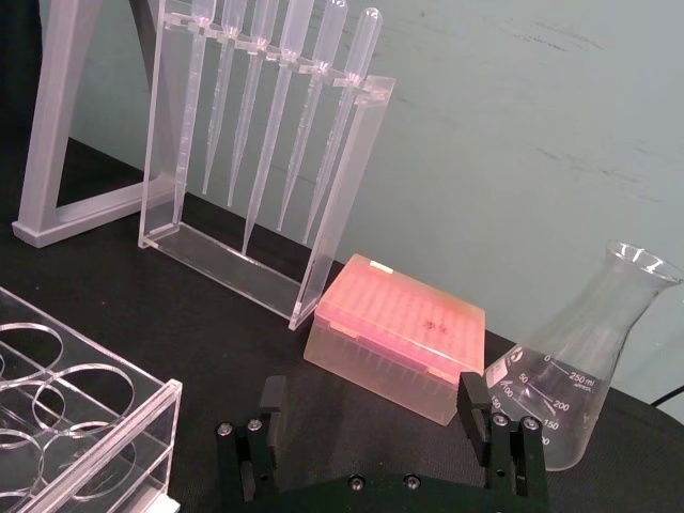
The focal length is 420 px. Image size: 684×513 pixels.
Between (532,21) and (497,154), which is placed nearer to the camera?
(532,21)

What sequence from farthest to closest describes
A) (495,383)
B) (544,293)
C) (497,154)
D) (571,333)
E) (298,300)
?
(544,293) > (497,154) > (298,300) > (495,383) > (571,333)

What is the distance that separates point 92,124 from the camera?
85.1 centimetres

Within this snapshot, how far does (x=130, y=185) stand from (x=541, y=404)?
435mm

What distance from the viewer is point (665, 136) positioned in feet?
1.787

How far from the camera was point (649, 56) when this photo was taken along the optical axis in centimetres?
52.0

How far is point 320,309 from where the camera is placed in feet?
0.961

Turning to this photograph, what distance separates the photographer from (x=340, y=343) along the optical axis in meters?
0.294

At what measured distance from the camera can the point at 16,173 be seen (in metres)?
0.404

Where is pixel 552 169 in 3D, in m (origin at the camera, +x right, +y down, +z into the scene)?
(0.307, -0.128, 0.609)

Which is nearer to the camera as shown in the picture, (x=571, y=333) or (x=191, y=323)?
(x=571, y=333)

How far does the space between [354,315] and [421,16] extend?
0.496 meters

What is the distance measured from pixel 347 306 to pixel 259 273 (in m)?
0.114

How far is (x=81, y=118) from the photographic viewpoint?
85.3cm

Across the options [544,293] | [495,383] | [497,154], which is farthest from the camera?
[544,293]

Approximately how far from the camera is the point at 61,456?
0.201 meters

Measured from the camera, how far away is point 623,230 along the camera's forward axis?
0.608 m

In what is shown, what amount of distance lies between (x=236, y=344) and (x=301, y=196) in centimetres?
48.7

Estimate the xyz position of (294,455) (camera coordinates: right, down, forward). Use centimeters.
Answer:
(-2.7, 11.5, 24.3)

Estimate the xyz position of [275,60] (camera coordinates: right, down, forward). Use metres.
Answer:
(-0.042, -0.127, 0.269)

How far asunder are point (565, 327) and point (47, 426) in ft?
0.982

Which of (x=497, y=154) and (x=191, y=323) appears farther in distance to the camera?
(x=497, y=154)

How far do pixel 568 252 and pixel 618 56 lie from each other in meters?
0.276
